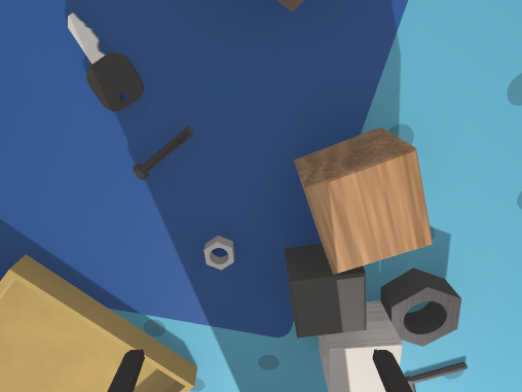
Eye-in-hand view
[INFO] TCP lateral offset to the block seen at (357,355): 57 millimetres to the right
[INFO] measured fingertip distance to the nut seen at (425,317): 151 millimetres
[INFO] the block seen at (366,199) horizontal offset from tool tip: 45 millimetres to the right
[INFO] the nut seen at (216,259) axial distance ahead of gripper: 94 millimetres
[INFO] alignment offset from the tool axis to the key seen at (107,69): 68 millimetres to the left, then 82 millimetres up
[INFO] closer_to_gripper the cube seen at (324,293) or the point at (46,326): The cube seen at (324,293)
